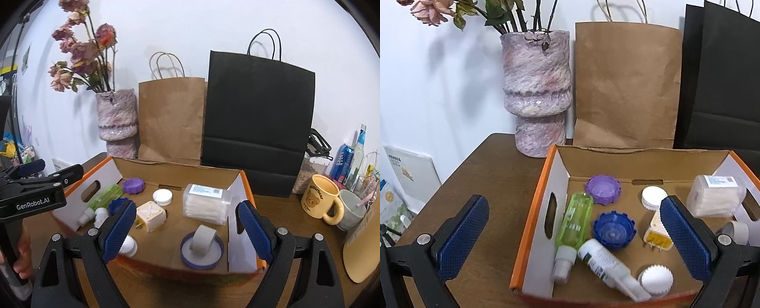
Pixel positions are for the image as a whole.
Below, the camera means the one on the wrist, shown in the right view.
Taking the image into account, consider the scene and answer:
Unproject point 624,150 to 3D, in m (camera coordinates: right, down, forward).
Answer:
(0.084, -0.004, 0.306)

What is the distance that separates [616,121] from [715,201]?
0.229m

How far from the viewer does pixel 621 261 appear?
0.695ft

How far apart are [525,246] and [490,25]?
1.036 ft

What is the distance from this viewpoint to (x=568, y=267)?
19.1cm

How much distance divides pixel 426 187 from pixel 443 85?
0.529 metres

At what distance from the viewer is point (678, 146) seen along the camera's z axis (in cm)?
35.5

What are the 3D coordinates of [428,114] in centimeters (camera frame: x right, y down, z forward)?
(-46.3, -11.9, 53.7)

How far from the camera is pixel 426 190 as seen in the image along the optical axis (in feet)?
2.486

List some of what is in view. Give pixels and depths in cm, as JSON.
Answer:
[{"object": "cardboard box", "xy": [562, 178], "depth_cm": 30.5}, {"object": "plug", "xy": [656, 232], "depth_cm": 21.3}]

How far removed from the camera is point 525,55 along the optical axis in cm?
28.1

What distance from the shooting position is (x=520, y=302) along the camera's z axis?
0.170 m

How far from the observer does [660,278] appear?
0.566ft

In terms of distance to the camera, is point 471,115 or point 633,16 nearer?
point 633,16

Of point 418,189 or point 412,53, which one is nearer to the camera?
point 412,53

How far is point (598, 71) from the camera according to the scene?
34.7cm

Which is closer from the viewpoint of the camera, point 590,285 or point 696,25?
point 590,285

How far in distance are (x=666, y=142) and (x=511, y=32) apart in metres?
0.343
